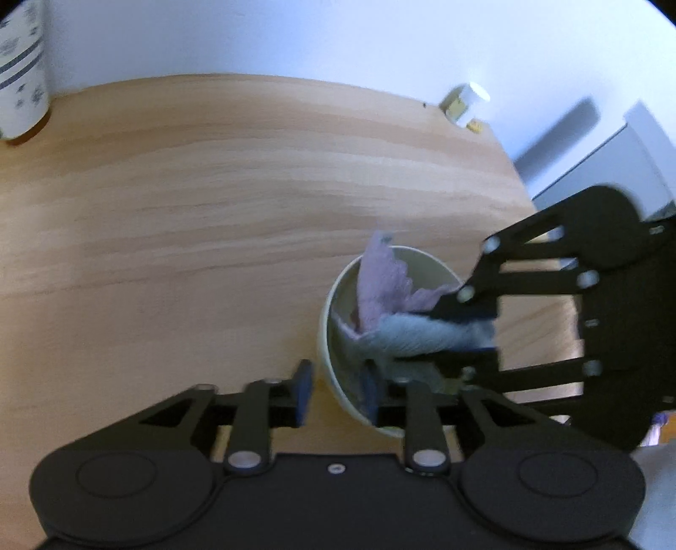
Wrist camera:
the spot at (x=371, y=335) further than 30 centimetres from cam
no

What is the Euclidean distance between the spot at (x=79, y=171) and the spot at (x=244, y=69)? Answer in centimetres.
22.1 centimetres

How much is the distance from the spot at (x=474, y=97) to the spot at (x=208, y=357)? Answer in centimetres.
48.0 centimetres

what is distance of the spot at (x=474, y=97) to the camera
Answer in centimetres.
38.3 centimetres

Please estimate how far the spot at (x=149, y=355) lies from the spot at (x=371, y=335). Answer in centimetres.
14.6 centimetres

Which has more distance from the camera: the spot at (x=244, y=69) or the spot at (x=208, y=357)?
the spot at (x=244, y=69)

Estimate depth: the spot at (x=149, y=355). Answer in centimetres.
18.0 centimetres

